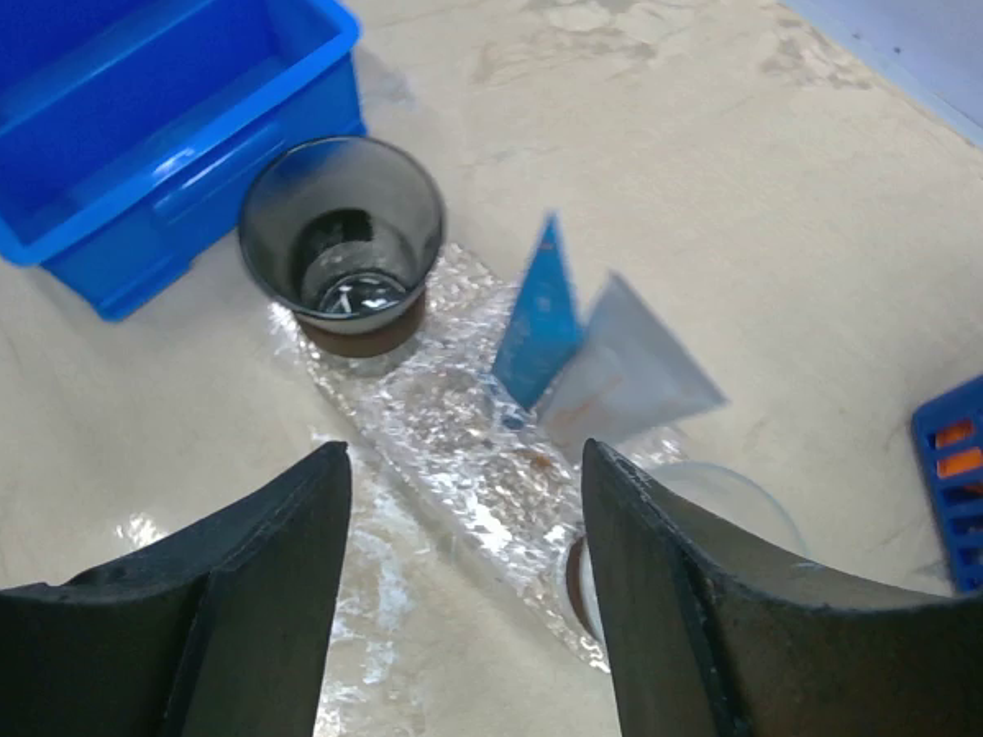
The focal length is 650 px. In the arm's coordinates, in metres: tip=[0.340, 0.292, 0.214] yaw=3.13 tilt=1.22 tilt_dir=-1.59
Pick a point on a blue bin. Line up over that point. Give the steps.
Blue bin: pixel (114, 109)
Spot straight below the gripper: (451, 538)
Error right in the image: about -0.191 m
Error up in the image: about 0.222 m
Image right, in the arm's axes = (cos(yaw), sin(yaw)) = (cos(3.13), sin(3.13)) = (-1.000, 0.012)
Image up, in the arm's axes = (-sin(yaw), cos(yaw)) = (-0.012, -1.000)
Move = error right * image right + error up * image up = -0.191 * (-1.000, 0.012) + 0.222 * (-0.012, -1.000) = (0.188, -0.224) m
Goal = tip + move = (0.340, 0.292) + (0.188, -0.224) = (0.528, 0.068) m
Distance to move = sqrt(0.188^2 + (-0.224)^2) = 0.292 m
Lined up before the move (within 0.02 m)? 0.292 >= 0.02, so no
